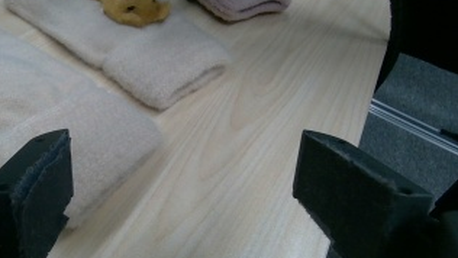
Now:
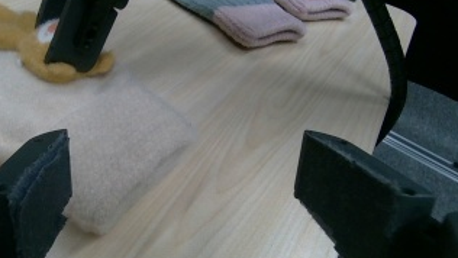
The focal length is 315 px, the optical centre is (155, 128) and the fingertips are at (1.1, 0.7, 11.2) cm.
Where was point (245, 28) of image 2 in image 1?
[226, 0]
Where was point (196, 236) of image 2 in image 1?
[178, 229]
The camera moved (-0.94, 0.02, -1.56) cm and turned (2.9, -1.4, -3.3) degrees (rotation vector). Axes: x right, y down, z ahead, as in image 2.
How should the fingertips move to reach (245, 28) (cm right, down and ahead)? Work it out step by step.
Same point in image 1: (226, 0)
Lens distortion: small
Without the rotation = (226, 0) rotated by (-2.9, 1.4, 3.3) degrees = (239, 22)
Disparity in x = 239 - 245 = -6 px, too small to triangulate
Depth: about 26.9 cm
Right of the camera = (x - centre x) * depth / focal length = (245 - 155) * 26.9 / 315 = 7.7 cm
Down from the camera = (y - centre y) * depth / focal length = (28 - 128) * 26.9 / 315 = -8.5 cm
Offset = (right, down, depth) - fingertips = (7.7, -8.5, 26.9) - (1.1, 0.7, 11.2) = (6.6, -9.2, 15.7) cm
Between the fingers? no
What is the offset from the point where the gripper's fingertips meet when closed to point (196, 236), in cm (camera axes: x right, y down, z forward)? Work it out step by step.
Same point in image 1: (178, 229)
Lens distortion: small
Without the rotation = (178, 229) rotated by (-2.9, 1.4, 3.3) degrees = (180, 249)
Disparity in x = 180 - 196 = -16 px
Pixels from centre = 180 - 155 = 25 px
Depth = (focal length * move right - pixels from centre * move ahead) / disparity = (315 * (-0.94) - 25 * (-1.56)) / (-16) = (-296.1 - (-39)) / (-16) = -257.1 / (-16) = 16.1 cm
Right of the camera = (x - centre x) * depth / focal length = (196 - 155) * 16.1 / 315 = 2.1 cm
Down from the camera = (y - centre y) * depth / focal length = (236 - 128) * 16.1 / 315 = 5.5 cm
Offset = (right, down, depth) - fingertips = (2.1, 5.5, 16.1) - (1.1, 0.7, 11.2) = (1.0, 4.8, 4.9) cm
Between the fingers? no
